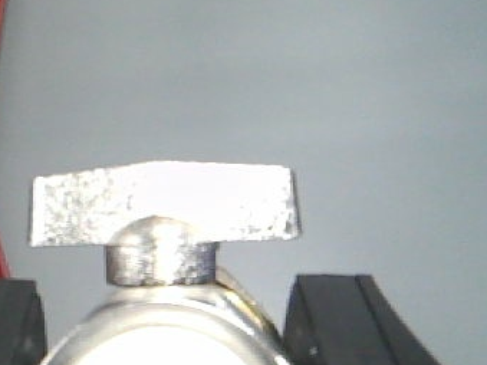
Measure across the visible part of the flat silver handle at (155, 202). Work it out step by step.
Actual size ~ 6.6 cm
Edges: (32, 205), (297, 199)
Size in the image = sqrt((297 - 32)**2 + (205 - 199)**2) = 265 px
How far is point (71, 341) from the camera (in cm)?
11.6
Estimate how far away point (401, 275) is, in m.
1.361
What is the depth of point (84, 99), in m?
1.785
